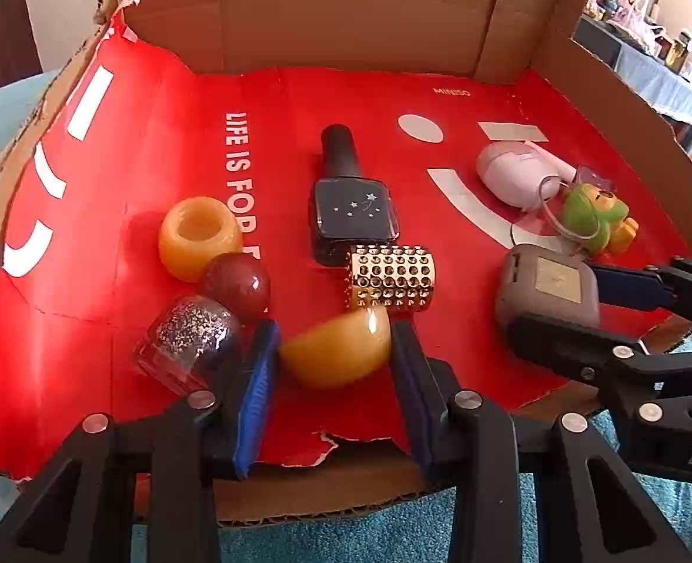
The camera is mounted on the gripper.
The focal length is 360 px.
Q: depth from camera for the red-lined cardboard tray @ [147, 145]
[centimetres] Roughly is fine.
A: 15 cm
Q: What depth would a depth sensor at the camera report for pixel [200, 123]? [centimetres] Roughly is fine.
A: 19 cm
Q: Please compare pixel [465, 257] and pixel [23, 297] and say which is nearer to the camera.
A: Pixel [23, 297]
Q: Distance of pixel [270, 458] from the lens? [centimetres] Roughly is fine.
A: 10 cm
